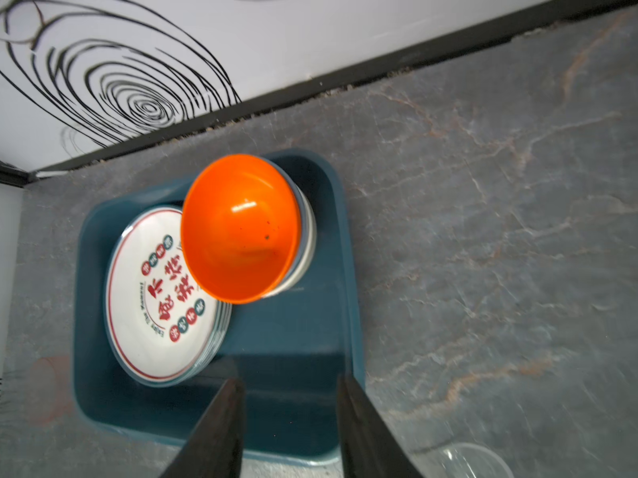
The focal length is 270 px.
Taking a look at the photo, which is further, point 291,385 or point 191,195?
point 291,385

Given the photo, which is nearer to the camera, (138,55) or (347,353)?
(347,353)

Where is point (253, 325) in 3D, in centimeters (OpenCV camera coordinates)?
(-7.9, 9.5, 30.8)

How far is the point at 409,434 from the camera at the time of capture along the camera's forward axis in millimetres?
257

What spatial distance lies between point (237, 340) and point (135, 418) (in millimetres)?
132

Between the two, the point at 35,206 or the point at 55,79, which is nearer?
the point at 55,79

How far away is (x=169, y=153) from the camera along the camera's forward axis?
38.4 cm

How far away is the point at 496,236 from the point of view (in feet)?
0.84

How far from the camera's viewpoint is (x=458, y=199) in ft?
0.88

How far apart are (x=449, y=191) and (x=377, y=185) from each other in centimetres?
6.6

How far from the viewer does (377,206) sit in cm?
28.8

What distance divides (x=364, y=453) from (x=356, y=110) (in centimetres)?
30.4

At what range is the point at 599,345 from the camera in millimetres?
230

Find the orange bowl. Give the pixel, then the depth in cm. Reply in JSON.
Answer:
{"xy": [243, 231], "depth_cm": 24.6}

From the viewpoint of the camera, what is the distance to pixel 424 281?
0.27 meters

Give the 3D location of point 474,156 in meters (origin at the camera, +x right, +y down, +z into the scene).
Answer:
(0.143, -0.073, 0.269)

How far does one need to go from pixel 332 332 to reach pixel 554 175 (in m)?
0.23

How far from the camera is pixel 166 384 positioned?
0.927 feet
